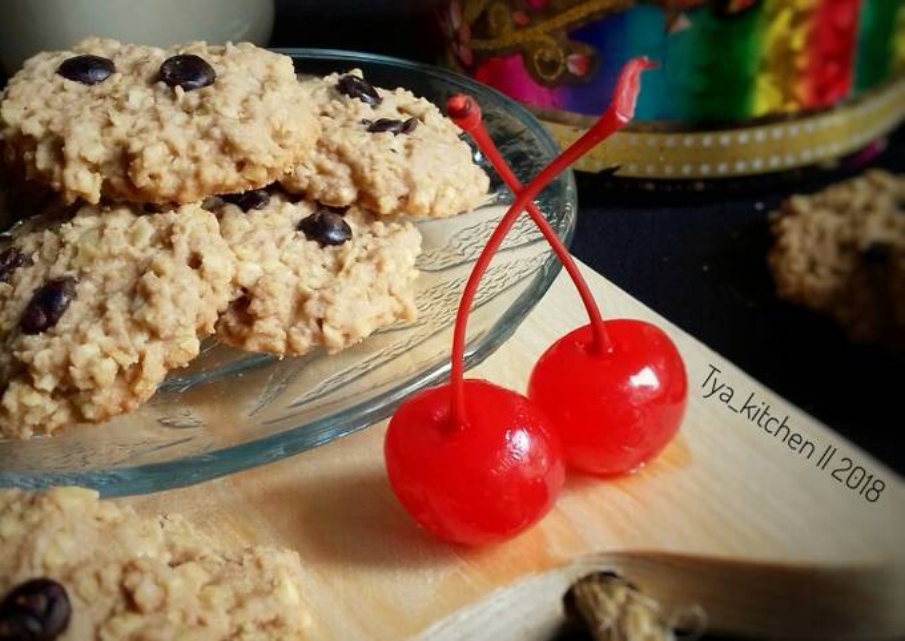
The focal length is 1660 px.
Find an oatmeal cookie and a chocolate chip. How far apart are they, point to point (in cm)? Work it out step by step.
Oatmeal cookie: pixel (313, 274), depth ≈ 23.2 cm
Chocolate chip: pixel (48, 305), depth ≈ 22.4 cm
Offset in the image plane ≈ 3.5 cm
Depth offset = 23.2 − 22.4 = 0.8 cm
Straight-line distance = √(offset in the image plane² + depth offset²) = √(3.5² + 0.8²) = 3.6 cm
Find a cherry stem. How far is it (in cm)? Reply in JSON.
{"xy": [526, 198], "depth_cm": 21.3}
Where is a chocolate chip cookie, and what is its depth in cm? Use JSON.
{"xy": [386, 153], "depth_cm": 24.3}
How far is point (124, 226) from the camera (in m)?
0.233
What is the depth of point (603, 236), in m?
0.268
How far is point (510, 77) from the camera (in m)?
0.281
